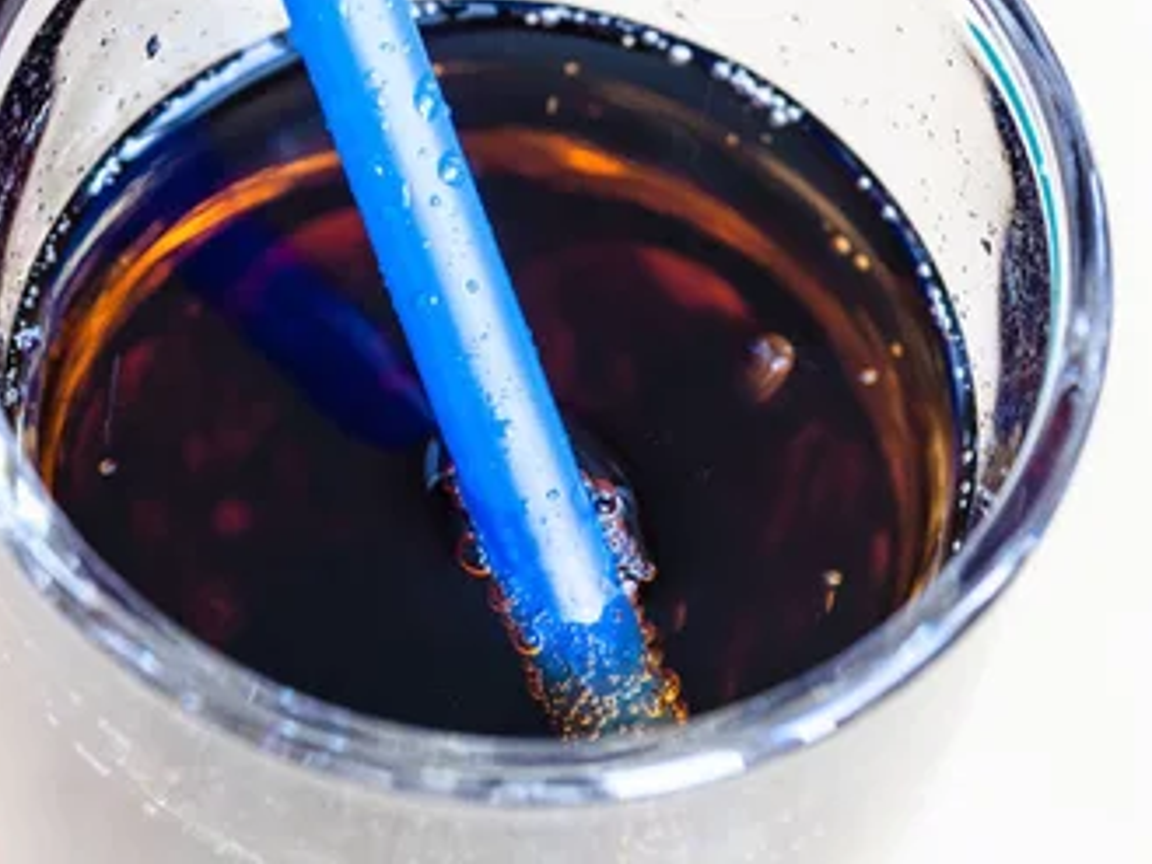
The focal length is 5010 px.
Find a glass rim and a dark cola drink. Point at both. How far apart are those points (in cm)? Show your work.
Glass rim: pixel (446, 750), depth ≈ 30.6 cm
Dark cola drink: pixel (639, 334), depth ≈ 36.1 cm
Offset in the image plane ≈ 2.9 cm
Depth offset = 36.1 - 30.6 = 5.5 cm
Straight-line distance = √(offset in the image plane² + depth offset²) = √(2.9² + 5.5²) = 6.2 cm
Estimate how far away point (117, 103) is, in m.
0.361
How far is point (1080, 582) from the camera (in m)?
0.407
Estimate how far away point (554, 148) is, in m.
0.365
